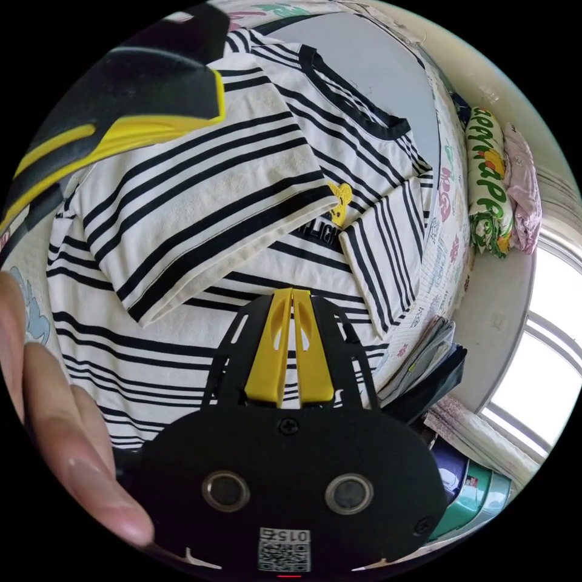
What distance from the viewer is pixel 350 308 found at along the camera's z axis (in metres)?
0.30

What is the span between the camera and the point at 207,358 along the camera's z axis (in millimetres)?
198

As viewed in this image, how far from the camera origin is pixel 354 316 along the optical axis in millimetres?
313
